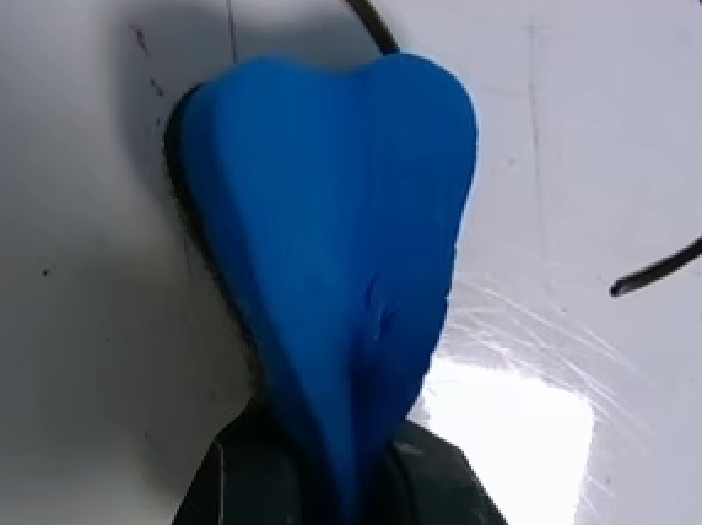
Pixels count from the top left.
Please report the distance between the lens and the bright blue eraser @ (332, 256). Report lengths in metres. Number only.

0.110

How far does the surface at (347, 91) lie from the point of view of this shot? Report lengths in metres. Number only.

0.112

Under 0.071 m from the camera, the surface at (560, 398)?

No

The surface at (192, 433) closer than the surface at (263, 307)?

No

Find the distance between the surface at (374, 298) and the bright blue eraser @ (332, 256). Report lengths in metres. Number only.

0.007

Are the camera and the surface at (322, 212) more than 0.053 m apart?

Yes

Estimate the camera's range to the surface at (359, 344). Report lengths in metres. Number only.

0.111

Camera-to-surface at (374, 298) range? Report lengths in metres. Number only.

0.112

